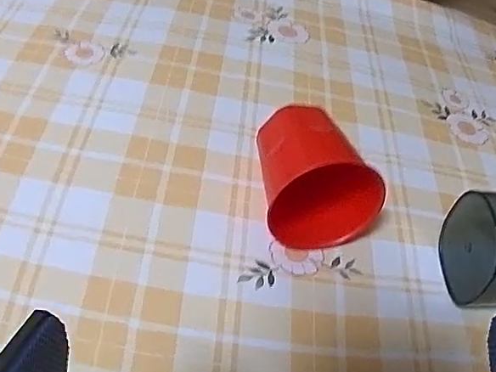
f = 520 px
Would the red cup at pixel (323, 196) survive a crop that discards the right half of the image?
no

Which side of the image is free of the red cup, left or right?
left

